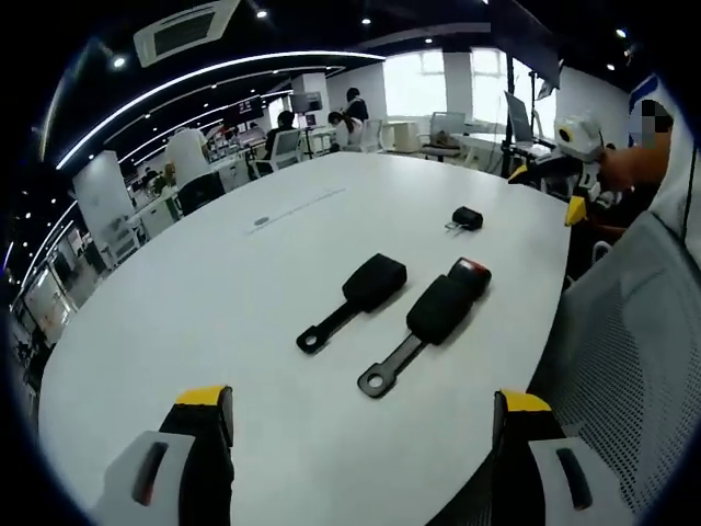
| depth at point <523, 227> | 38.8 cm. |
| viewer distance to point <331, 92> | 438.0 cm. |
| estimated 3D distance, point <331, 92> to point <370, 100> | 118.2 cm. |
| point <370, 100> camera depth | 408.2 cm. |
| shallower of point <252, 312> and point <428, 249> | Point <252, 312>. |
